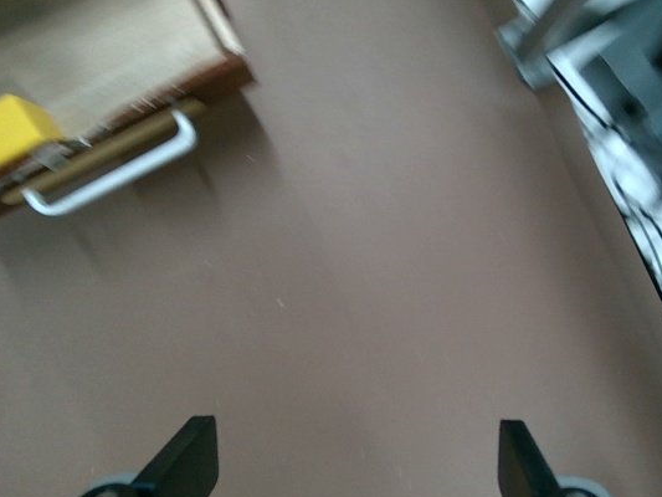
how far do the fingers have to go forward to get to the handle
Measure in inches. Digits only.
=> 12.6
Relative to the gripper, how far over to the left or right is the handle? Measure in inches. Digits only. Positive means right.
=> -8.0
